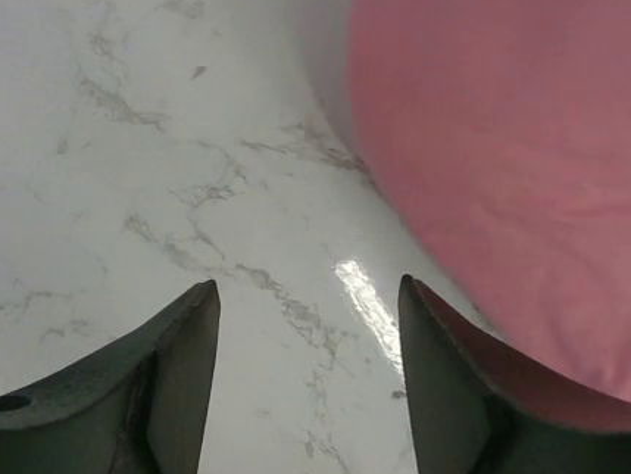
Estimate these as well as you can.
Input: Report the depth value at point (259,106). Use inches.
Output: Approximately 15 in.
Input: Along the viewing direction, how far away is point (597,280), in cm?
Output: I'd say 36 cm.
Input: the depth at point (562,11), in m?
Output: It's about 0.34 m away.
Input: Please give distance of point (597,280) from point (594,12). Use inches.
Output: Around 6 in.
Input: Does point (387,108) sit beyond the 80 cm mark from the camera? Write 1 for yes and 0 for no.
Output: 0
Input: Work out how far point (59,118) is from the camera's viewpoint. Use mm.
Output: 394 mm, roughly.
